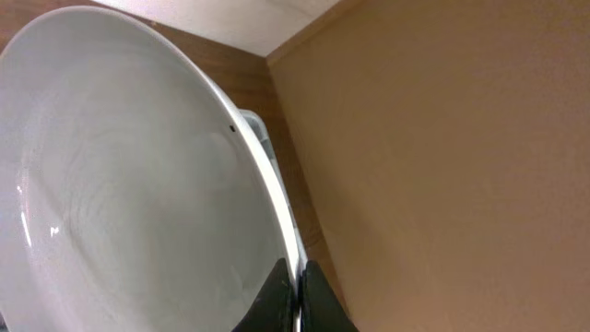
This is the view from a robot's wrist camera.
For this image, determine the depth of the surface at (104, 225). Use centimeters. Estimated at 16.9 cm.
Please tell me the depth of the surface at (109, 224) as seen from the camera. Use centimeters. 16.8 cm, roughly.
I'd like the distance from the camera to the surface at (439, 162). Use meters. Approximately 0.500 m.
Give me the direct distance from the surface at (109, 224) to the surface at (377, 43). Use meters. It's about 0.525 m.
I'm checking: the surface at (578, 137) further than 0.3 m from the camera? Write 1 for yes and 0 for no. 1
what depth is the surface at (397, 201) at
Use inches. Around 21.2 in.
